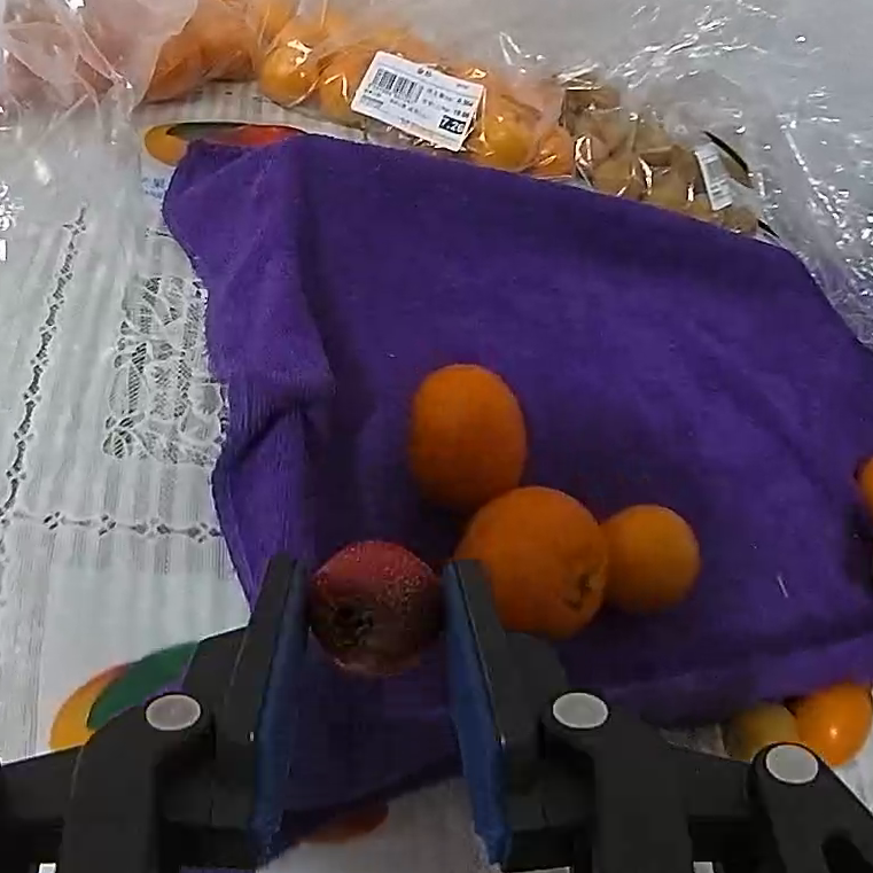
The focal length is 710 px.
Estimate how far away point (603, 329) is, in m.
0.282
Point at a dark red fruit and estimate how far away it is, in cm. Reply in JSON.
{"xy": [373, 599], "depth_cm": 10.9}
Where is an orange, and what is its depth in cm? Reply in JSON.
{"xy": [539, 543], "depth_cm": 16.4}
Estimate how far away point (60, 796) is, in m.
0.067
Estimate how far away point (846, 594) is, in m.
0.230
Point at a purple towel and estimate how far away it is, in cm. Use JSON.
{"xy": [679, 366], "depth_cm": 28.1}
